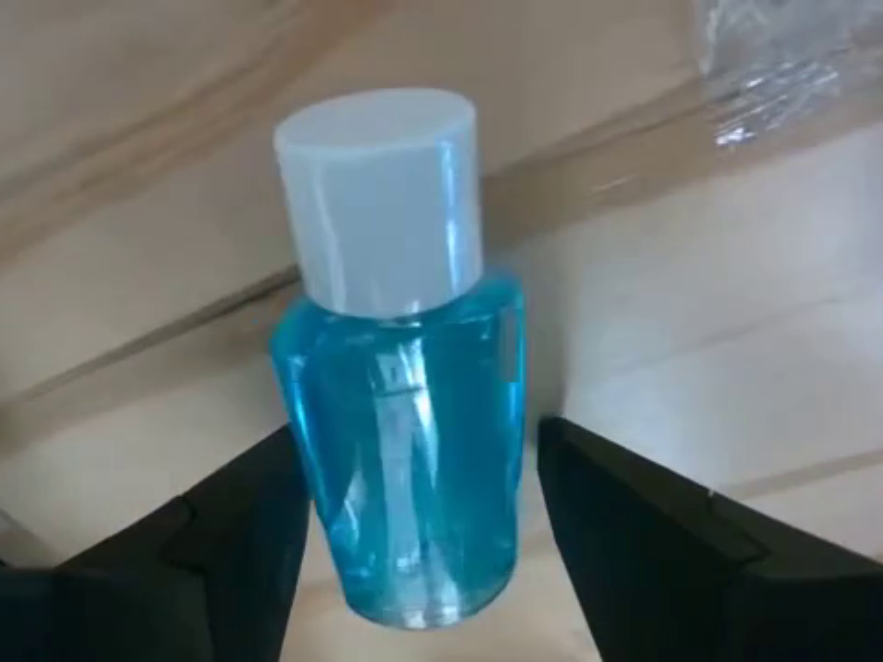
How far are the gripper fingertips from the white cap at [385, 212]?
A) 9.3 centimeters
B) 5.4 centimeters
B) 5.4 centimeters
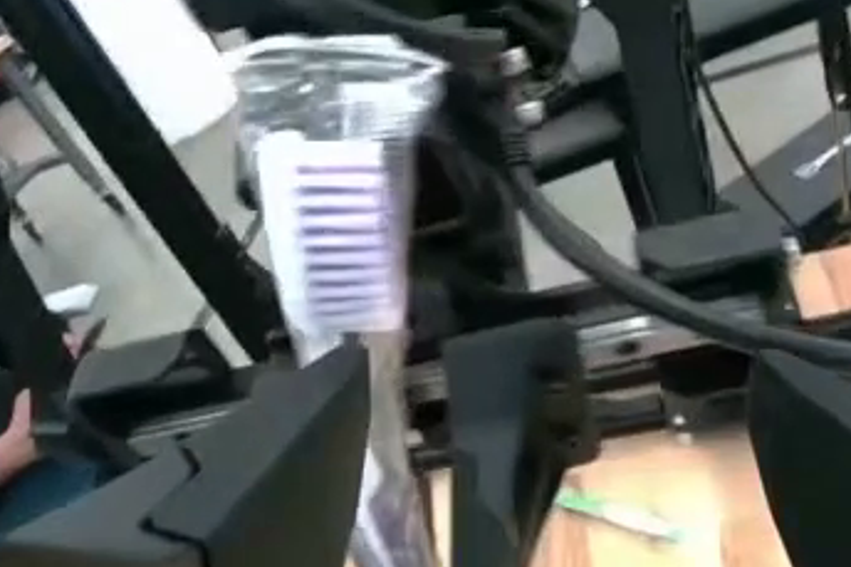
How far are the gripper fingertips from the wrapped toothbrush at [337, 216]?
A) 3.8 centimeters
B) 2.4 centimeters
A) 3.8 centimeters
